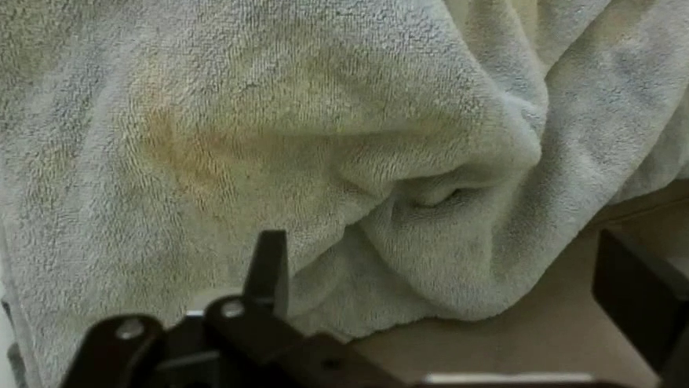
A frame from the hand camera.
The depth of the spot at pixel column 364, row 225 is 0.39 meters.
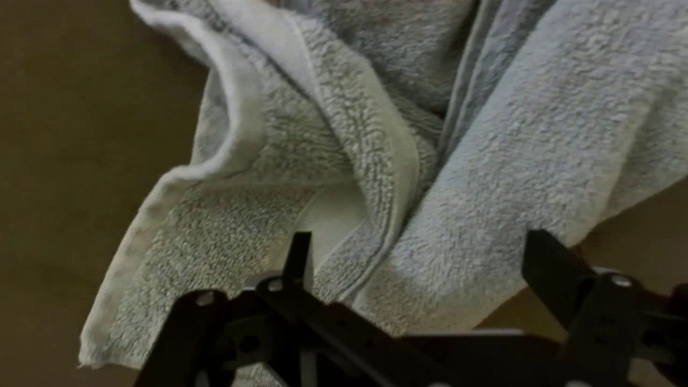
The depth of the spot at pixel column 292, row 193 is 0.18 meters.
